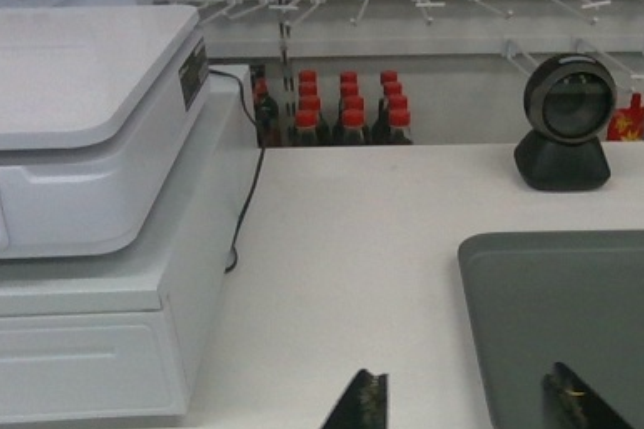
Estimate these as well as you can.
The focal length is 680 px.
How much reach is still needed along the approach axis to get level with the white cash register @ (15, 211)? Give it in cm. Approx. 22.2 cm.
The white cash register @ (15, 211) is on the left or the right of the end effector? Left.
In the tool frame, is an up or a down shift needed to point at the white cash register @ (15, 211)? Down.
